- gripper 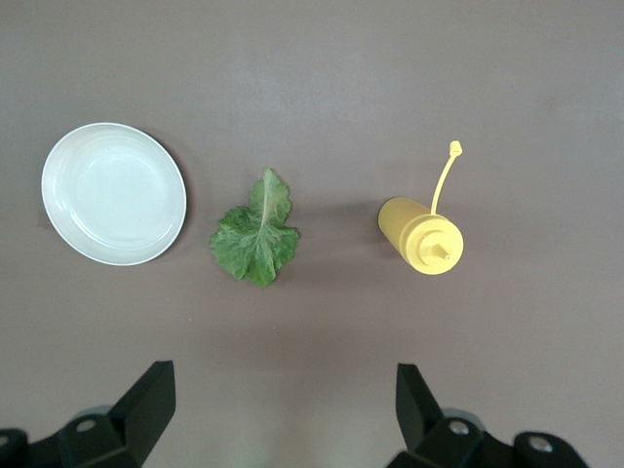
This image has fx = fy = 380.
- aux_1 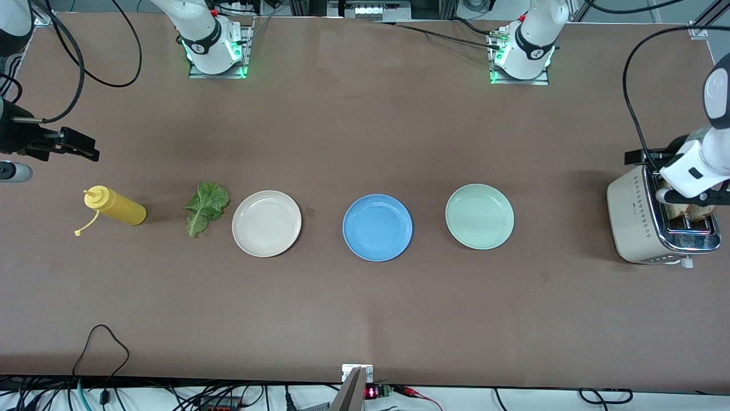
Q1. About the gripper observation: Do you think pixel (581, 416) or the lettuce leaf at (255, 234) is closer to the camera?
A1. the lettuce leaf at (255, 234)

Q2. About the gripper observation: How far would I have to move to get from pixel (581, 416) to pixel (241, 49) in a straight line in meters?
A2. approximately 0.802 m

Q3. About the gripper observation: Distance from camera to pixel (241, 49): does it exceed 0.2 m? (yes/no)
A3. yes

